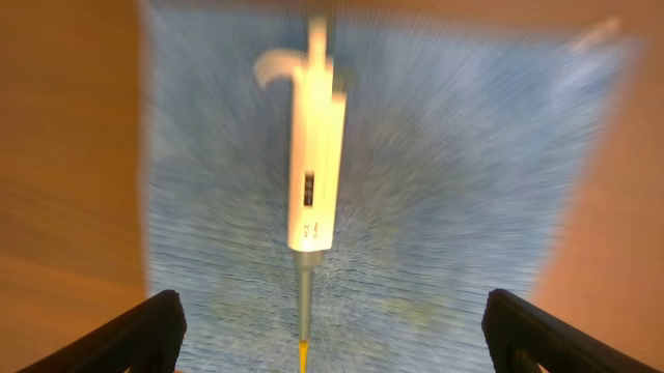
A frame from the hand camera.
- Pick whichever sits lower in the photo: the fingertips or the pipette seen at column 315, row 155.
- the fingertips
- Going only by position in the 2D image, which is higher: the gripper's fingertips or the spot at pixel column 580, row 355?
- the gripper's fingertips
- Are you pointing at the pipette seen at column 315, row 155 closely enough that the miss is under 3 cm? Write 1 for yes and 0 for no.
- 1
